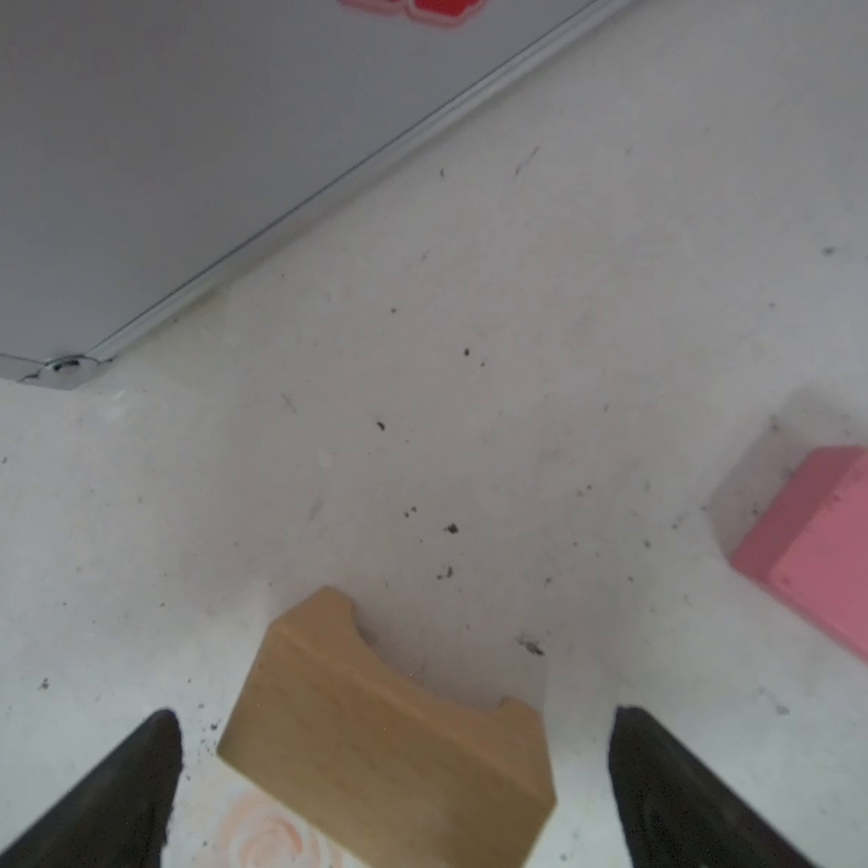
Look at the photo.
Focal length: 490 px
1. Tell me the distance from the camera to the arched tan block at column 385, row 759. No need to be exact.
around 0.09 metres
